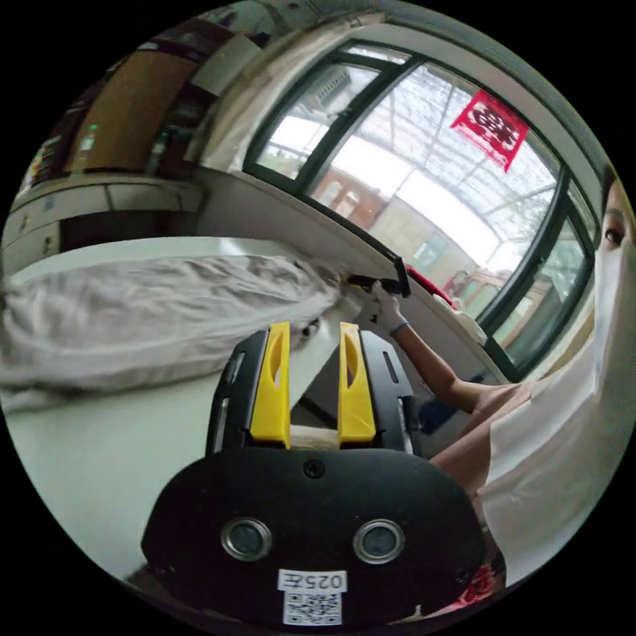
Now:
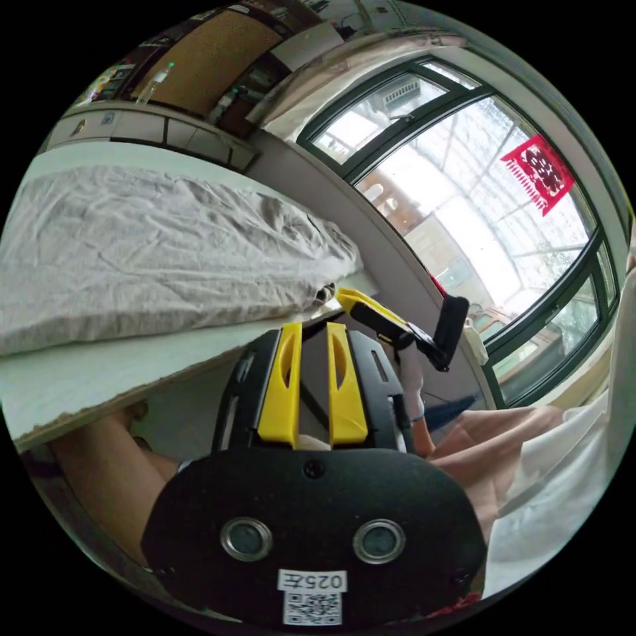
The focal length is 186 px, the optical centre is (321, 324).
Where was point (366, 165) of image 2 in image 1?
[317, 168]
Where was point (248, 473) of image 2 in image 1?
on the gripper
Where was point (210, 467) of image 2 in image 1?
on the gripper
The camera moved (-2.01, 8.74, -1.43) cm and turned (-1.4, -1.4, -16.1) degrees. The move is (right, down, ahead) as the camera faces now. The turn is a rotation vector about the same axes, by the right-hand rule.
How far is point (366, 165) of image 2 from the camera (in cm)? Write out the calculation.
Match in image 1: (317, 168)
Lens distortion: too large to triangulate
Depth by eye ≈ 91.1 cm
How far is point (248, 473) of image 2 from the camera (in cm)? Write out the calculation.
Match in image 1: it moves with the camera, so can't triangulate
Depth by eye ≈ 4.2 cm
